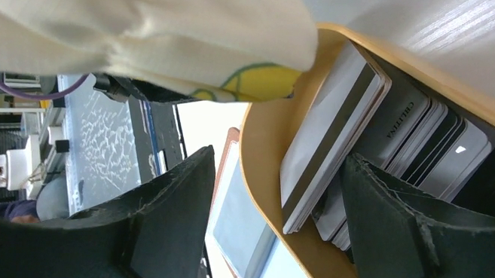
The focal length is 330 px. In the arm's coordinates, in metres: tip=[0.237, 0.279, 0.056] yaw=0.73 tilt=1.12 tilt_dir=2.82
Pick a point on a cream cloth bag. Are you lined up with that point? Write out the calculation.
Cream cloth bag: at (102, 28)
Spot straight below the gripper: (298, 149)
Gap right in the picture ≈ 0.037 m (measured parallel to the ground, though from here the point appears left of the landing spot)
Gap up in the picture ≈ 0.033 m
Picture right, in the arm's axes = (cos(yaw), sin(yaw)) = (cos(0.73), sin(0.73)) = (0.745, 0.667)
Picture up, in the arm's axes = (-sin(yaw), cos(yaw)) = (-0.667, 0.745)
Move = gap right · picture right + gap up · picture up = 0.037 · (0.745, 0.667) + 0.033 · (-0.667, 0.745) = (0.006, 0.049) m
New position = tip + move = (0.237, 0.279) + (0.006, 0.049) = (0.243, 0.328) m
Length of the move = √(0.006² + 0.049²) = 0.049 m
Lined up (within 0.02 m)? 0.049 ≥ 0.02, so no
